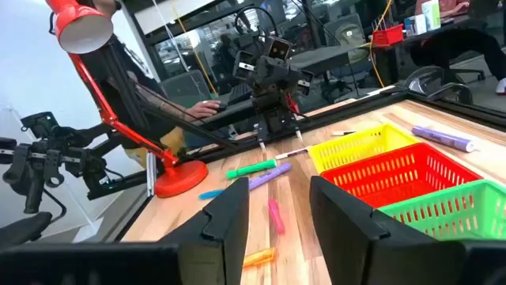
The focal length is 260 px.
Q1. Does the end effector have to travel left to line up with the purple marker at column 461, row 143? True or false?
A1. False.

Q2. Which way is the orange marker at column 262, row 256 from the hand, and how far along each of the hand's axes (metres)? Roughly is fine. Reply in plain English.
A2. It needs 0.00 m to the left, 0.20 m down and 0.17 m forward.

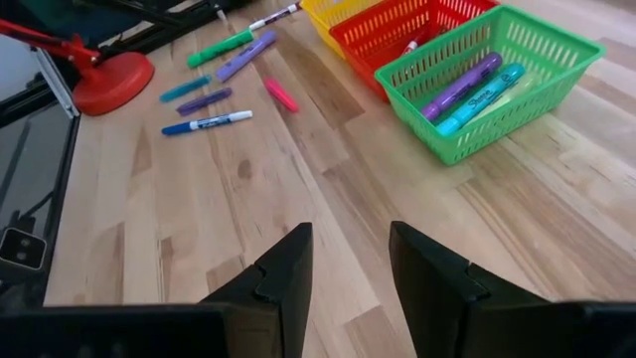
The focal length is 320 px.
Q3. Does the end effector have to travel left to line up with the teal marker at column 484, row 97? True or false?
A3. False.

Q4. Which way is the red basket at column 374, row 35 from the hand, and how far along each of the hand's axes (metres)? Roughly is fine. Reply in plain English.
A4. It needs 0.05 m to the right, 0.08 m up and 0.35 m forward.

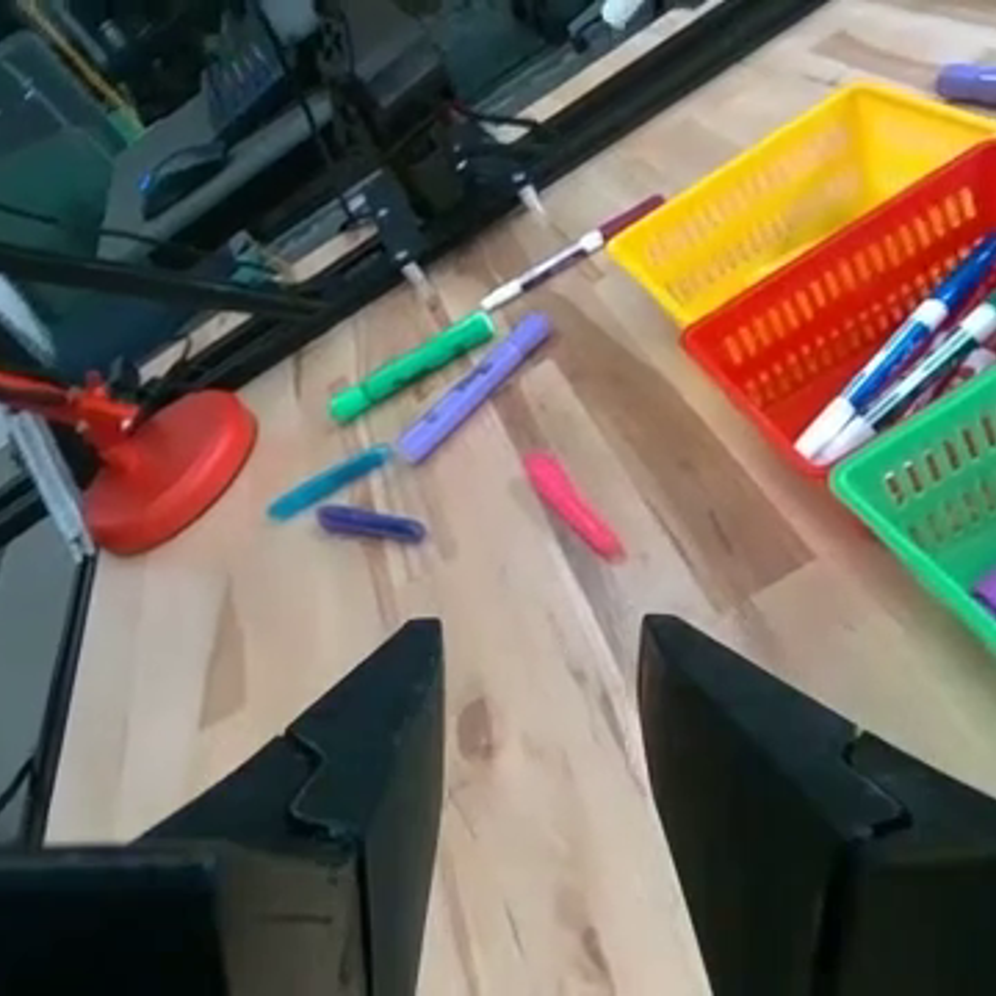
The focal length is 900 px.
Q5. Does the end effector have to travel left to line up with the red basket at column 784, row 344? True or false?
A5. False.

Q6. Which way is the blue marker at column 961, row 280 from the hand, and how far along each of the hand's axes (metres)? Roughly is fine. Reply in plain English.
A6. It needs 0.19 m to the right, 0.01 m up and 0.28 m forward.

